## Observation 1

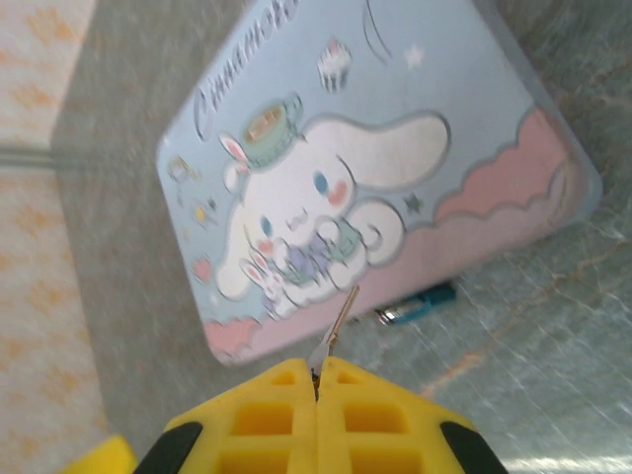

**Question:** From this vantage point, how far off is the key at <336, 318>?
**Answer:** ~134 mm

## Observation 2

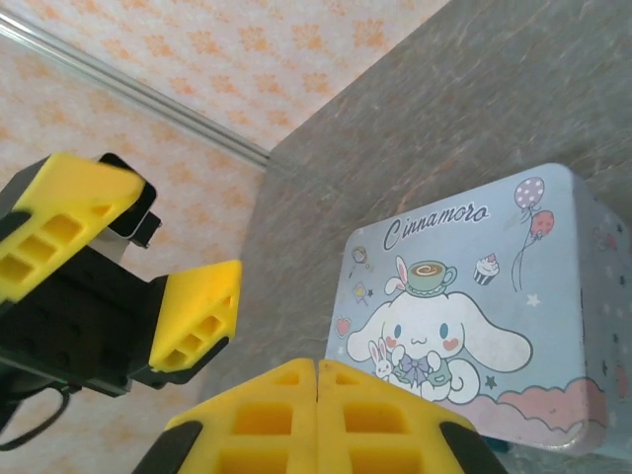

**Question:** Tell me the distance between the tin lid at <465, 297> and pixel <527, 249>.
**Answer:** ~39 mm

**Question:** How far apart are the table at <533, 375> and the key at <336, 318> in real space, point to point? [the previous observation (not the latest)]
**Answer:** ~94 mm

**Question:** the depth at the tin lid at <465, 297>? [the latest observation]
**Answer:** ~202 mm

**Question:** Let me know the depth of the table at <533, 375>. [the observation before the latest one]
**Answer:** ~161 mm

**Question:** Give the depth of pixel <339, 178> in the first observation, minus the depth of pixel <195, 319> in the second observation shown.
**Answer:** -53 mm

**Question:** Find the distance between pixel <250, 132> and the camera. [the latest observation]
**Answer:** ~859 mm

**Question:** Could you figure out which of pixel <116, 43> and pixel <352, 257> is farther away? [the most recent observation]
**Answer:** pixel <116, 43>

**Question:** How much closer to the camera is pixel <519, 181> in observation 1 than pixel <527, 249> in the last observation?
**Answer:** 89 mm

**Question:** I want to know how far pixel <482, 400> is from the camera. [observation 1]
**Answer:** ~177 mm

